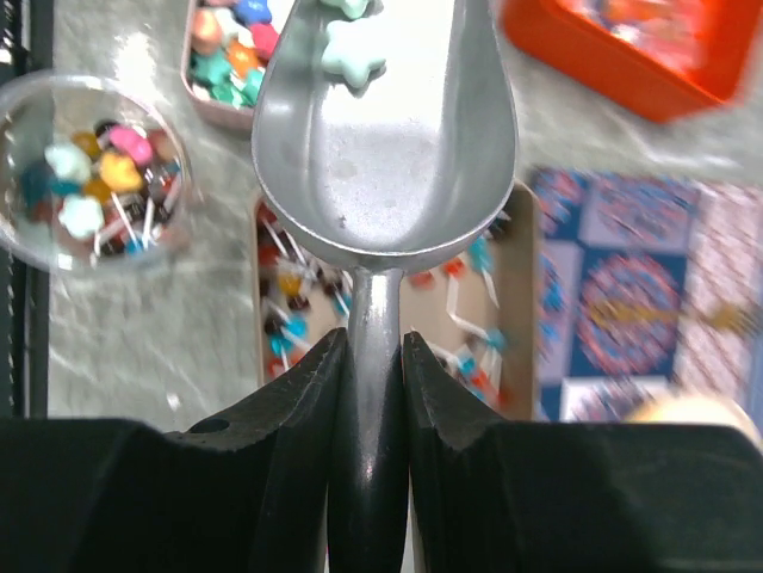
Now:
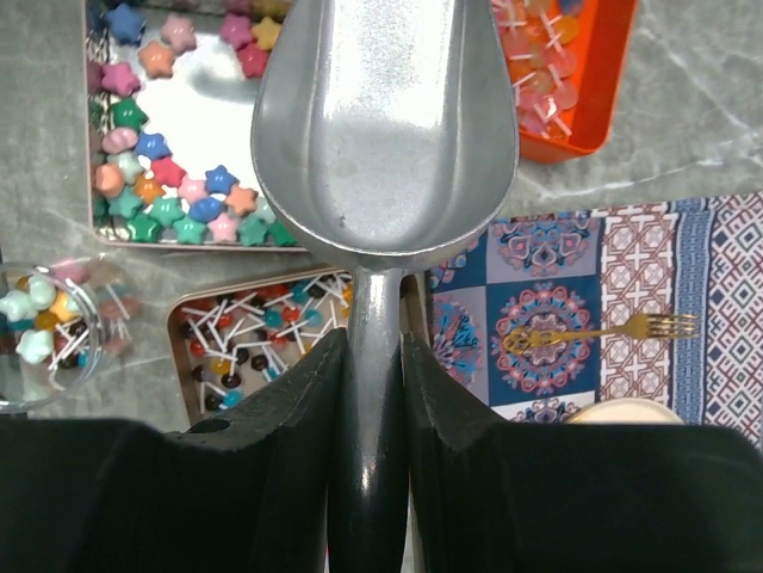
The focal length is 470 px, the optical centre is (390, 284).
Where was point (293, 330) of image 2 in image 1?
hidden
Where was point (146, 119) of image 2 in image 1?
out of view
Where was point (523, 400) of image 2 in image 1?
[598, 376]
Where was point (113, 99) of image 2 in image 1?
out of view
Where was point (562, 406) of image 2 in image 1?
[632, 388]
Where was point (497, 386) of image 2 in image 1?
[576, 357]
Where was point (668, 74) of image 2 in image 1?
out of view
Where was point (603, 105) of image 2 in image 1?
[740, 59]
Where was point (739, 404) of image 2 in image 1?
out of view
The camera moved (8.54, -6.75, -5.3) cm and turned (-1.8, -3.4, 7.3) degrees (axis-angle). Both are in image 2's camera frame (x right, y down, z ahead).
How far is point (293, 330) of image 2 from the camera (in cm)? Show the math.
In image 1: hidden, so can't triangulate
Depth by eye ≈ 37.7 cm
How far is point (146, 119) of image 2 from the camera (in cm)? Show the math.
In image 1: out of view, so can't triangulate
Depth by eye ≈ 33.9 cm
